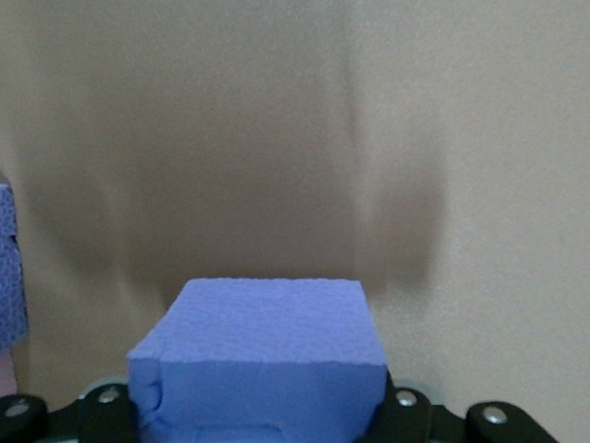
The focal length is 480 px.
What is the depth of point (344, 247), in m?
0.165
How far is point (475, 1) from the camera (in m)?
0.147
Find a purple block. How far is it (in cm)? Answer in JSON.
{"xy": [260, 375], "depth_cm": 10.6}
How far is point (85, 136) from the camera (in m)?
0.162
